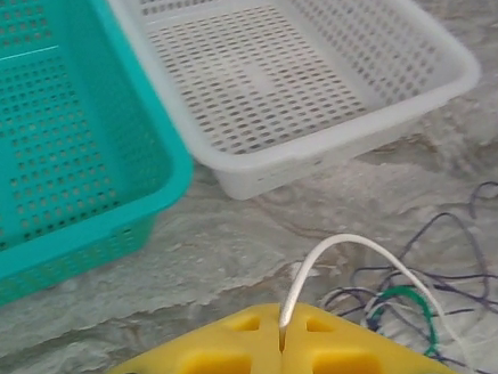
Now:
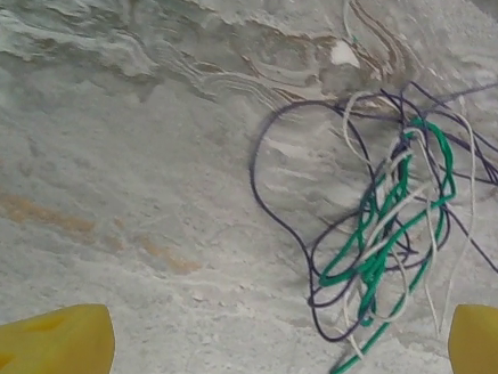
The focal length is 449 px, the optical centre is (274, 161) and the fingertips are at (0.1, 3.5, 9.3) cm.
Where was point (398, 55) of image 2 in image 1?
[345, 244]
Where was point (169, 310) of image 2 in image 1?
out of view
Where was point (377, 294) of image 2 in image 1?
out of view
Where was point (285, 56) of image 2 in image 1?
[258, 302]
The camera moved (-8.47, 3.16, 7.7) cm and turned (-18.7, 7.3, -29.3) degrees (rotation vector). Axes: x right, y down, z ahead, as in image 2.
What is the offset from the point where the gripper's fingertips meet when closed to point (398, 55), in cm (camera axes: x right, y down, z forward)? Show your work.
Match in image 1: (345, 244)
Lens distortion: small
Corrected for the turn = (345, 244) rotated by (18.7, -7.3, 29.3) degrees = (277, 111)
Parallax in x = 277 - 398 = -121 px
Pixels from centre = 277 - 274 = 3 px
Depth = (focal length * move right - pixels from centre * move ahead) / parallax = (449 * (-8.47) - 3 * 7.7) / (-121) = (-3803.03 - 23.1) / (-121) = -3826.13 / (-121) = 31.6 cm
Right of the camera = (x - centre x) * depth / focal length = (398 - 274) * 31.6 / 449 = 8.7 cm
Down from the camera = (y - centre y) * depth / focal length = (55 - 161) * 31.6 / 449 = -7.5 cm
Offset = (right, down, depth) - fingertips = (8.7, -7.5, 31.6) - (0.1, 3.5, 9.3) = (8.6, -11.0, 22.3) cm
If I closed now, would that point be between the fingertips? no
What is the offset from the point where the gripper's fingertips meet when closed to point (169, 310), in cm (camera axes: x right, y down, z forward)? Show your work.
Match in image 1: out of view, so can't triangulate
Depth: about 21.3 cm
Right of the camera = (x - centre x) * depth / focal length = (169 - 274) * 21.3 / 449 = -5.0 cm
Down from the camera = (y - centre y) * depth / focal length = (310 - 161) * 21.3 / 449 = 7.1 cm
Offset = (right, down, depth) - fingertips = (-5.0, 7.1, 21.3) - (0.1, 3.5, 9.3) = (-5.1, 3.6, 12.0) cm
If I closed now, would that point be between the fingertips? no
